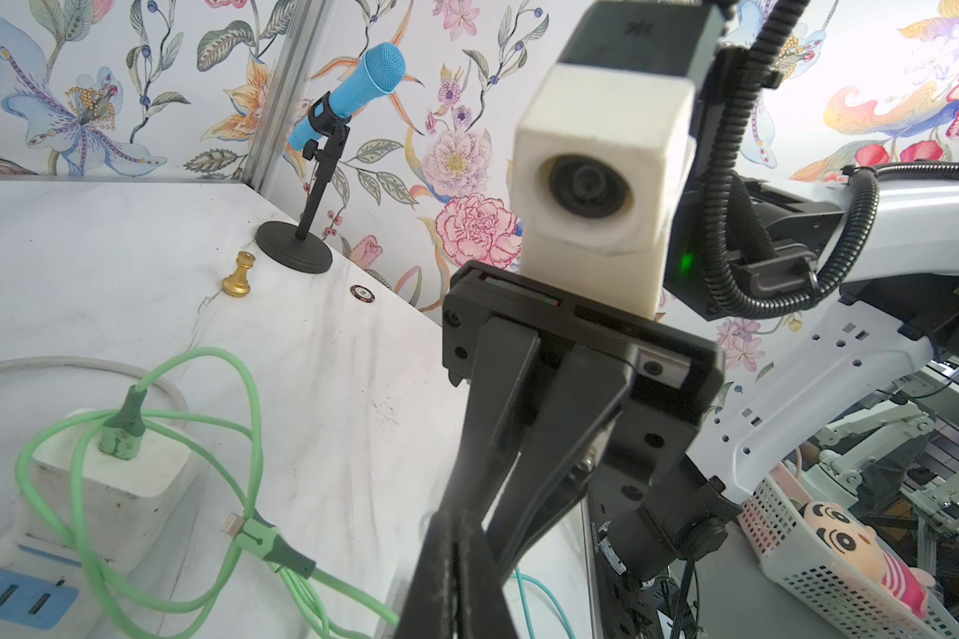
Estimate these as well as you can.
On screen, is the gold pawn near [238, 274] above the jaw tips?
Yes.

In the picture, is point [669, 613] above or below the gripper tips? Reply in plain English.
Point [669, 613] appears below the gripper tips in the picture.

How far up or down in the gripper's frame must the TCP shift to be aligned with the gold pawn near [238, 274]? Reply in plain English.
The gripper's vertical error to the gold pawn near [238, 274], expressed in its own frame, is 6.7 cm down.

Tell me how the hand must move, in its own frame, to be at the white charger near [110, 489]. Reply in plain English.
In the gripper's frame, the offset from the fingertips to the white charger near [110, 489] is 15.0 cm to the left, 4.8 cm down and 5.5 cm forward.

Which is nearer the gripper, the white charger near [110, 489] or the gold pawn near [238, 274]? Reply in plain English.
Of the two candidates, the gold pawn near [238, 274] and the white charger near [110, 489], the one nearest the TCP is the white charger.

